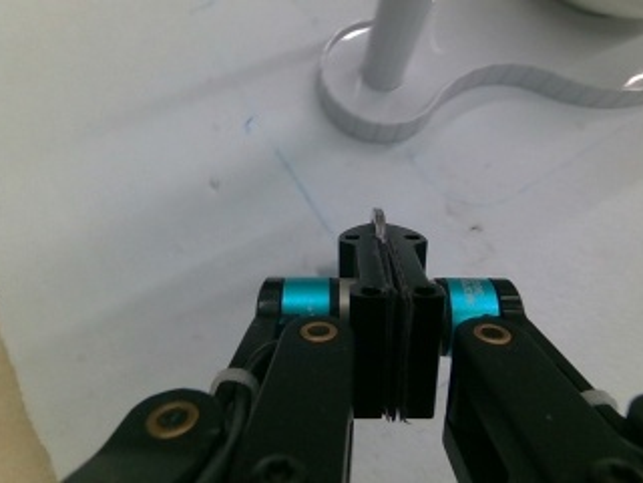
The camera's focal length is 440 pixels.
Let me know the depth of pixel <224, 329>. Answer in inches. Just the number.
7.0
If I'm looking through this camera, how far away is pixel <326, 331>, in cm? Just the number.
7.4
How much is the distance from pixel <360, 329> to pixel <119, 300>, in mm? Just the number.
131
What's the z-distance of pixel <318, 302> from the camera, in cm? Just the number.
8.7
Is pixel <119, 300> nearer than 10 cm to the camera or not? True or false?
false
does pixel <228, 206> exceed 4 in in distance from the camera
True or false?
true
